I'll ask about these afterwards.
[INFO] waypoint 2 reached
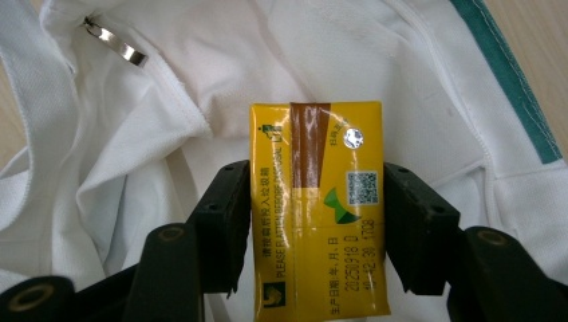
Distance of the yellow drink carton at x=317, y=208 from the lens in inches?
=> The camera is 3.0 in from the yellow drink carton at x=317, y=208.
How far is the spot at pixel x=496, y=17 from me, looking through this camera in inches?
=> It's 8.6 in away.
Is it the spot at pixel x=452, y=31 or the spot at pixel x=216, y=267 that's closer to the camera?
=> The spot at pixel x=216, y=267, it seems.
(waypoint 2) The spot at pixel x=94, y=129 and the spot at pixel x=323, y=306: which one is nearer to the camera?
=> The spot at pixel x=323, y=306.
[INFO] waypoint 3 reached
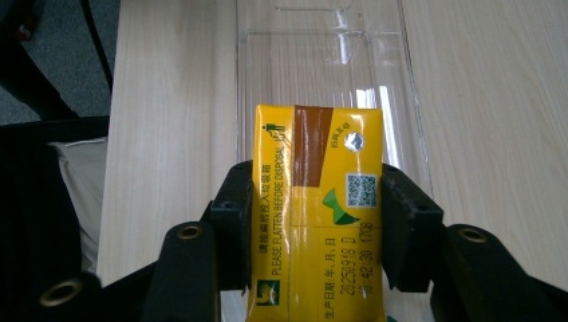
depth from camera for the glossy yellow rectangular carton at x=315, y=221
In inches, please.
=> Estimated at 2.8 in.
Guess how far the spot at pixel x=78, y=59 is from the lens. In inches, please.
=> 39.6 in or so.
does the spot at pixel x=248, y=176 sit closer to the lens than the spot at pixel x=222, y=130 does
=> yes
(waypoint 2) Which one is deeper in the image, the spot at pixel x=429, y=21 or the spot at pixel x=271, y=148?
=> The spot at pixel x=429, y=21 is further.
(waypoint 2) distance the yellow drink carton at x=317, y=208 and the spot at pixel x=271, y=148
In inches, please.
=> Straight line: 0.8 in.
